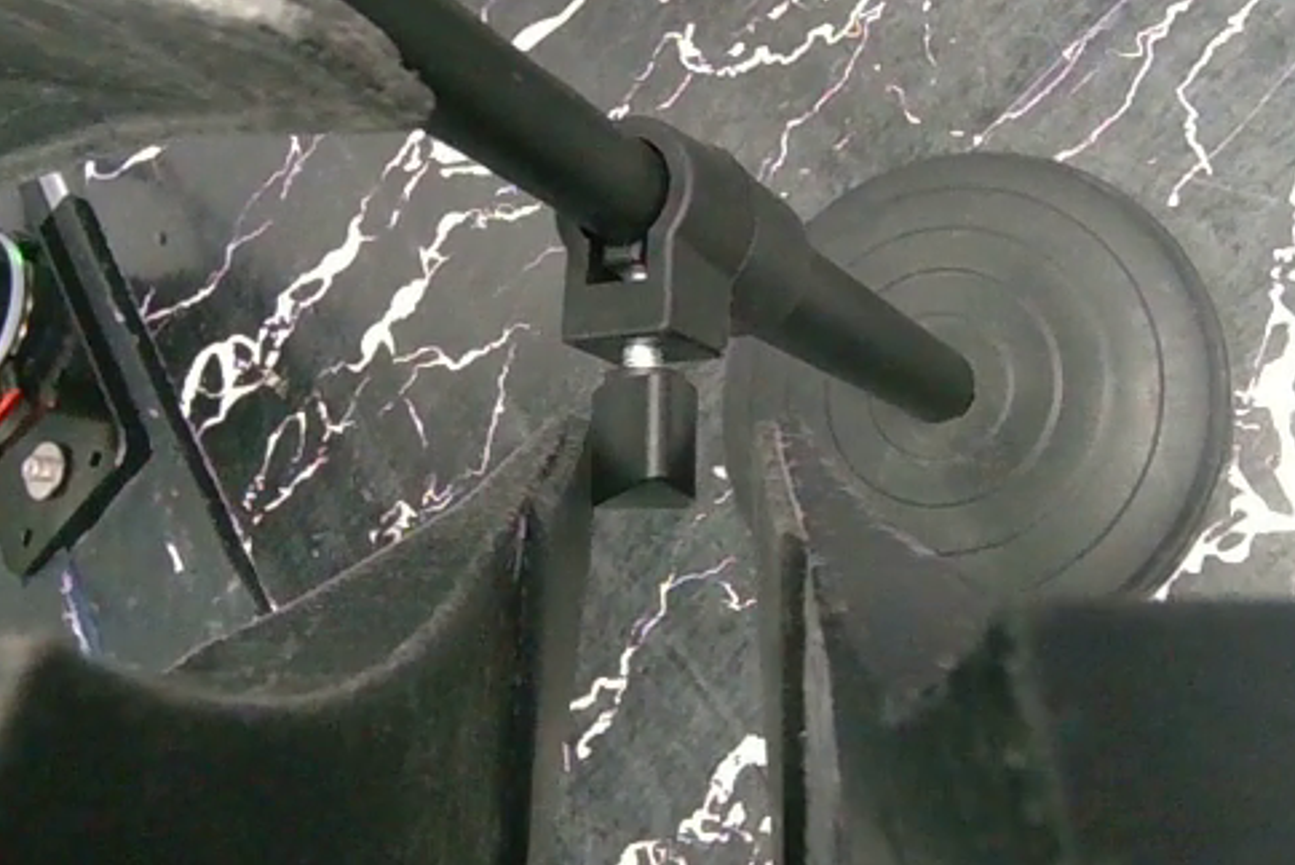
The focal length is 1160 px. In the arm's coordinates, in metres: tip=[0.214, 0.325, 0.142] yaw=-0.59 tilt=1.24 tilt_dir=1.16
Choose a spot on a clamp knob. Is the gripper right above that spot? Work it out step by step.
Clamp knob: at (648, 427)
Spot straight below the gripper: (956, 543)
Gap right in the picture ≈ 0.007 m (as if seen from straight overhead; perspective puts the point's pixel left of the landing spot)
Gap up in the picture ≈ -0.002 m
Picture right, in the arm's axes = (cos(yaw), sin(yaw)) = (cos(-0.59), sin(-0.59)) = (0.831, -0.556)
Picture up, in the arm's axes = (-sin(yaw), cos(yaw)) = (0.556, 0.831)
Move = gap right × picture right + gap up × picture up = 0.007 × (0.831, -0.556) + (-0.002) × (0.556, 0.831) = (0.005, -0.006) m
Target = tip + move = (0.214, 0.325) + (0.005, -0.006) = (0.219, 0.319) m
Distance to move = √(0.005² + (-0.006)²) = 0.008 m
Lined up (within 0.02 m)? 0.008 < 0.02, so yes
